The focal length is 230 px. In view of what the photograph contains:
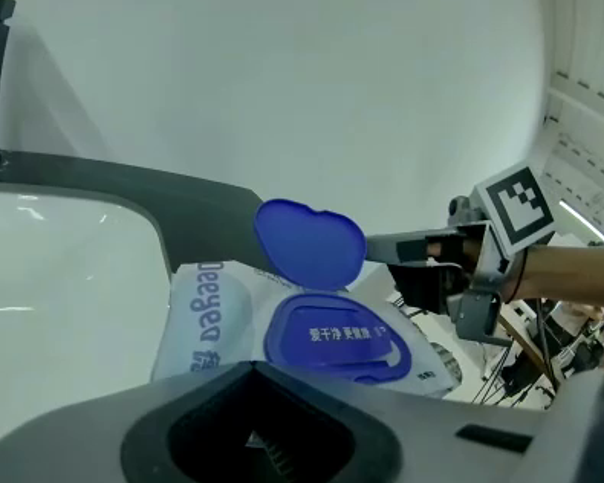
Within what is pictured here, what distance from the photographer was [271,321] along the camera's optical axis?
0.127 metres

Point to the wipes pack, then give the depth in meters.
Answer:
[204, 318], 0.111 meters

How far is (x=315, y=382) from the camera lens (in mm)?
85

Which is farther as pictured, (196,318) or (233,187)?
(233,187)

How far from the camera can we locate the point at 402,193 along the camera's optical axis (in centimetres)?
75.4

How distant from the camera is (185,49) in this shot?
21.4 cm

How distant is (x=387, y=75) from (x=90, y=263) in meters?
0.591

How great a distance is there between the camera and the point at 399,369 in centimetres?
14.8

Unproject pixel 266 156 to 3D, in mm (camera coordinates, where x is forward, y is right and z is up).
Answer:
(381, -56, 146)

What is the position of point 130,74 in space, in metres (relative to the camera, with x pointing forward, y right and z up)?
(0.190, -0.189, 0.206)

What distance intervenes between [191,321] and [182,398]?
5.3 cm

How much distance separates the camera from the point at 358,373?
13.2 centimetres

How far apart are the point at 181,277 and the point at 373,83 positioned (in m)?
0.500

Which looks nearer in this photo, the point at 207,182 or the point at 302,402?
the point at 302,402

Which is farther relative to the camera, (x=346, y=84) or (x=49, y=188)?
(x=346, y=84)

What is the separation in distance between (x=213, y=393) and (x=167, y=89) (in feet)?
1.070

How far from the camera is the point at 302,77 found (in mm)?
330

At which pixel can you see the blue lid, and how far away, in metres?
(308, 243), 0.204 metres

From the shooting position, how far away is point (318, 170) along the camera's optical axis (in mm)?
473
